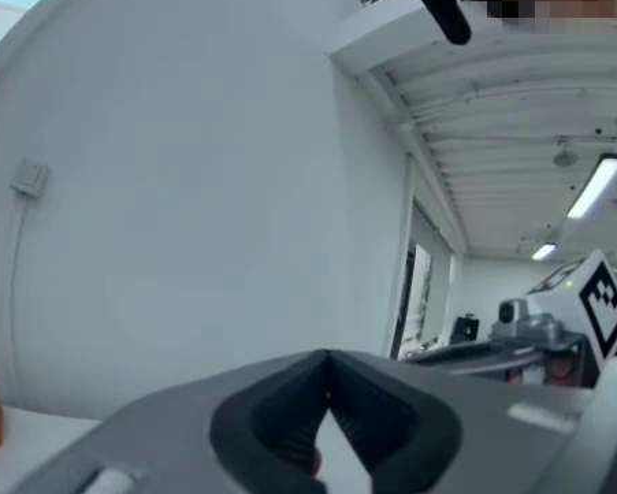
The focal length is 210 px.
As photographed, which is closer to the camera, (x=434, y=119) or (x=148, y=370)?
(x=148, y=370)

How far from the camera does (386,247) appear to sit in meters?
1.469

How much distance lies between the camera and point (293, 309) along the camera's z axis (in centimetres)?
86.7

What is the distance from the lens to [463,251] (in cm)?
420.0

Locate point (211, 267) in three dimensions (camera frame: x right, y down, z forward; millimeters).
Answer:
(-312, 65, 629)

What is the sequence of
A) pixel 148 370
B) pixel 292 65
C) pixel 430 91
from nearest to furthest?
pixel 148 370, pixel 292 65, pixel 430 91

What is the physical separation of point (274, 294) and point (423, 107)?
181.2 centimetres

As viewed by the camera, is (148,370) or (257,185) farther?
(257,185)

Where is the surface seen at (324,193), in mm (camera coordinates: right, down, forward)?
(79, -260, 978)

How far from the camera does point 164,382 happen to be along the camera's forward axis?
506 millimetres

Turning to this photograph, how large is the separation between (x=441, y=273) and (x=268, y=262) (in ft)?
12.769

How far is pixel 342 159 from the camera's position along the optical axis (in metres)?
1.068

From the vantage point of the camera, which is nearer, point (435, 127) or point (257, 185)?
point (257, 185)

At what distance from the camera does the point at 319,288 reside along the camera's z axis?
979mm

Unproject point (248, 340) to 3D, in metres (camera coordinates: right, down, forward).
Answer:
(-0.227, 0.347, 0.718)

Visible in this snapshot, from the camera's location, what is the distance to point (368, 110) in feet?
4.101

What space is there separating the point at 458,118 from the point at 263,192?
1.807m

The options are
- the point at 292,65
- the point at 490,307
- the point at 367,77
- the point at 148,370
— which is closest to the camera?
the point at 148,370

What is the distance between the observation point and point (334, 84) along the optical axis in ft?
3.263

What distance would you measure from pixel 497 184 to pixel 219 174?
2.998m

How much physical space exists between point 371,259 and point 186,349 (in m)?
1.126

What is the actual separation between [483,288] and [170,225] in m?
5.733

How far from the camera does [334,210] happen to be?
40.65 inches
